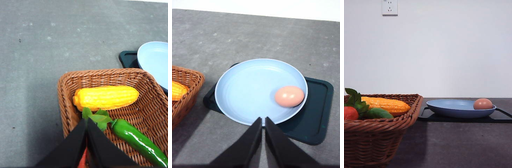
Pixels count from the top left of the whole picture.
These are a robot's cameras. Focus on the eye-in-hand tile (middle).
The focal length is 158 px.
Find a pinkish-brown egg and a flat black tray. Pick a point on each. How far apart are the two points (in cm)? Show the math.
Pinkish-brown egg: pixel (289, 96), depth ~ 30.2 cm
Flat black tray: pixel (316, 115), depth ~ 31.4 cm
Offset in the image plane ~ 6.6 cm
Depth offset = 31.4 - 30.2 = 1.2 cm
Distance = sqrt(offset in the image plane**2 + depth offset**2) = sqrt(6.6**2 + 1.2**2) = 6.7 cm
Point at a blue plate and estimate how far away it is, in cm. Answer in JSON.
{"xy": [249, 91], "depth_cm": 36.5}
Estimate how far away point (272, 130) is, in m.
0.10
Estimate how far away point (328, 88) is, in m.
0.36
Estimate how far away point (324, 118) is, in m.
0.30
